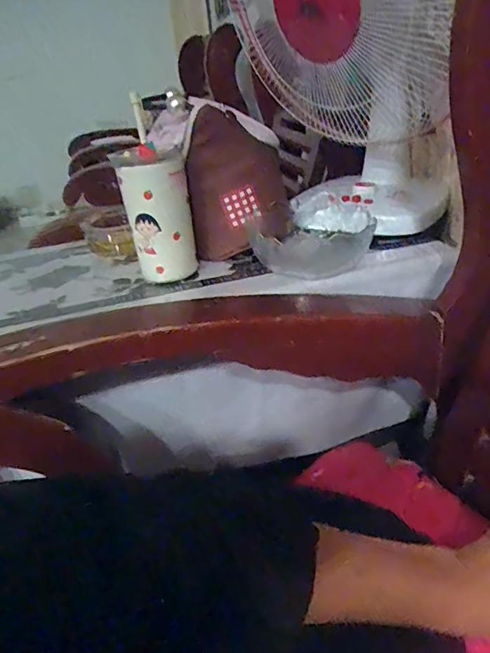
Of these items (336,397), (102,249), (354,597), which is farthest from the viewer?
(102,249)

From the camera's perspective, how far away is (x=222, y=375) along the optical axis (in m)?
0.607

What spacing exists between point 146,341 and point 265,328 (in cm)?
12.1

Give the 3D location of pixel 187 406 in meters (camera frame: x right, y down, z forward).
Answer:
(-0.073, 0.102, 0.618)

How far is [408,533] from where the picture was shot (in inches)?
14.10

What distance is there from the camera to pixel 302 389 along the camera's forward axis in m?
0.645

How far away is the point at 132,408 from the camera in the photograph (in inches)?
23.35

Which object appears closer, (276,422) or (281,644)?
(281,644)

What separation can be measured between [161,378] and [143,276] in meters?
0.155

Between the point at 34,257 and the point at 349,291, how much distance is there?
511 millimetres

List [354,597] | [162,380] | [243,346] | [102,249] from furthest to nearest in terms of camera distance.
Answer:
[102,249]
[162,380]
[243,346]
[354,597]

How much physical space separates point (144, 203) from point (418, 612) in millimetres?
511

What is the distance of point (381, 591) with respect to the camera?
0.310 meters

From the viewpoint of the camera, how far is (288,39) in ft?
2.349

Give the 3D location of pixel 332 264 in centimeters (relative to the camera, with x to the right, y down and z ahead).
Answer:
(10.6, -7.6, 59.2)

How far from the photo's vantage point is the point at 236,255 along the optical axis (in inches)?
27.11

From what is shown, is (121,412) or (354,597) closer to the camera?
(354,597)

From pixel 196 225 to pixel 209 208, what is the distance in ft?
0.102

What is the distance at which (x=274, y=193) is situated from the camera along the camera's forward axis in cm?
77.7

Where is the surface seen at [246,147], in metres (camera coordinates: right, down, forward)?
(0.001, -0.246, 0.668)

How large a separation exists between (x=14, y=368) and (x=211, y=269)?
310 millimetres

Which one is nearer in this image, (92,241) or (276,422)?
(276,422)

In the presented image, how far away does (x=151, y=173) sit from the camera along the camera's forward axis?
573mm
